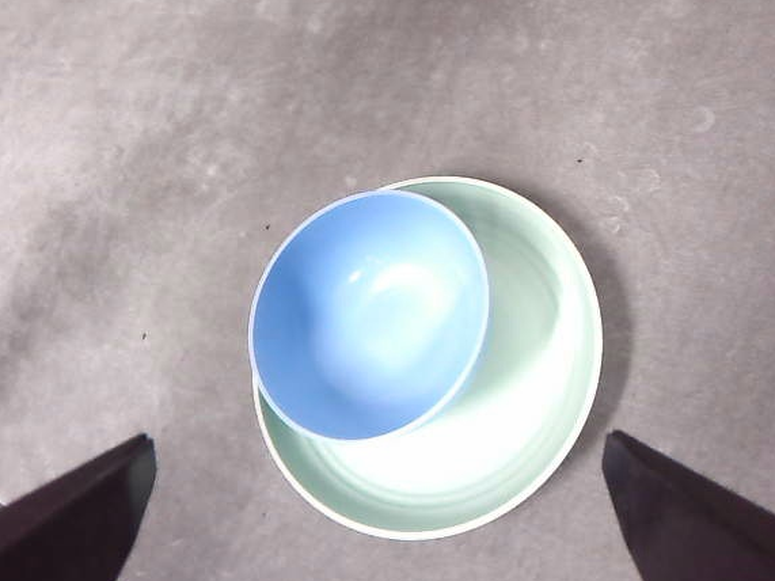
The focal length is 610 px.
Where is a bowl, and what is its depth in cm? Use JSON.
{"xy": [369, 314], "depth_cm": 37.3}
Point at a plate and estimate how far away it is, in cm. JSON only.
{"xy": [531, 429], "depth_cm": 31.3}
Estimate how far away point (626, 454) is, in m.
0.110
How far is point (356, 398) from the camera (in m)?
0.344
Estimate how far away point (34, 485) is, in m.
0.447
